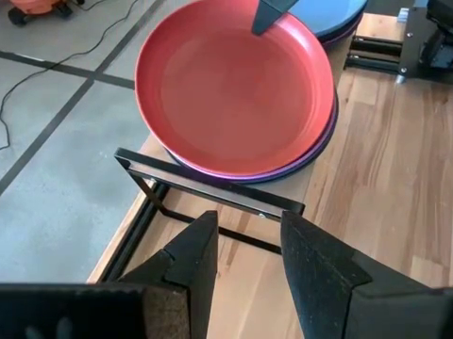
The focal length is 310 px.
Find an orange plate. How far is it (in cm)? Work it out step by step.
Pixel: (235, 94)
Edges: (136, 88), (332, 88)
Size in the image = 332 − 136 = 196 px
Actual size ≈ 20.2 cm
Depth = focal length × actual size ÷ size in the image = 310 × 20.2 ÷ 196 = 31.9 cm
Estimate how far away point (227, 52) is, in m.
0.354
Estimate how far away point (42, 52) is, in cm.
226.9
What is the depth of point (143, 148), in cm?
36.5
